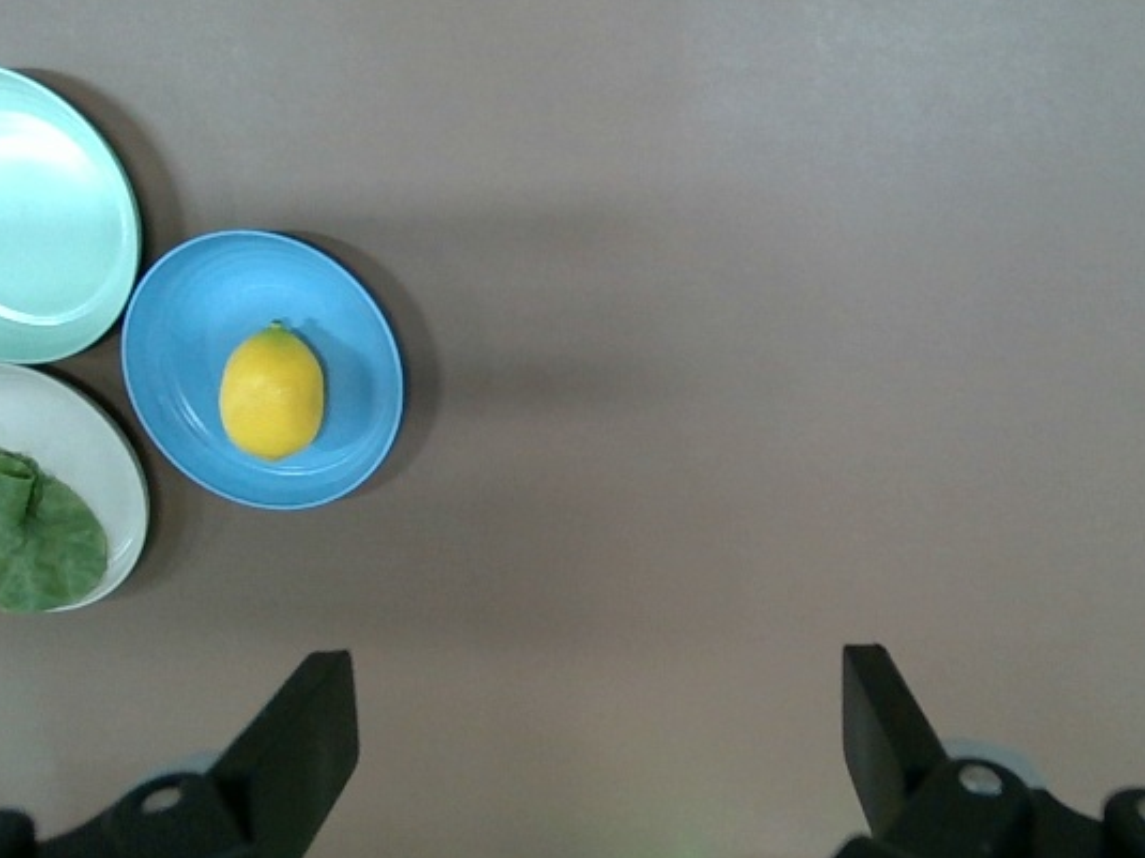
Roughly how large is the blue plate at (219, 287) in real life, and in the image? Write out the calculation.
True size ≈ 19.7 cm
Edge pixels: (157, 264), (369, 476)
Size in pixels = √((369 − 157)² + (476 − 264)²) = 300 px
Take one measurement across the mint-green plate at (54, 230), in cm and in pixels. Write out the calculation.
True size ≈ 18.0 cm
Edge pixels: (53, 93), (53, 360)
Size in pixels = 360 − 93 = 267 px
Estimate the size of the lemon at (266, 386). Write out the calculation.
True size ≈ 7.9 cm
Edge pixels: (244, 341), (299, 450)
Size in pixels = √((299 − 244)² + (450 − 341)²) = 122 px
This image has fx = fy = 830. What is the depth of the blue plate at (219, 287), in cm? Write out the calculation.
Depth = focal length × true size / size in pixels = 830 × 19.7 / 300 = 54.5 cm
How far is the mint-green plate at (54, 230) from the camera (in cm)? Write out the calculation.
Depth = focal length × true size / size in pixels = 830 × 18.0 / 267 = 56.0 cm
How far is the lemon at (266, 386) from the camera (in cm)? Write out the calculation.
Depth = focal length × true size / size in pixels = 830 × 7.9 / 122 = 53.7 cm
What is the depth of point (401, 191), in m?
0.55
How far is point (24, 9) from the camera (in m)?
0.53
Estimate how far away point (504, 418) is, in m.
0.58
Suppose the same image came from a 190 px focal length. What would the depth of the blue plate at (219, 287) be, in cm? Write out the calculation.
Depth = focal length × true size / size in pixels = 190 × 19.7 / 300 = 12.5 cm
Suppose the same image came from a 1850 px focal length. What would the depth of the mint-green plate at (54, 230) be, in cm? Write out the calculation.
Depth = focal length × true size / size in pixels = 1850 × 18.0 / 267 = 124.7 cm
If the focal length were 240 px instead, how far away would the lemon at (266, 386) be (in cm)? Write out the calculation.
Depth = focal length × true size / size in pixels = 240 × 7.9 / 122 = 15.5 cm
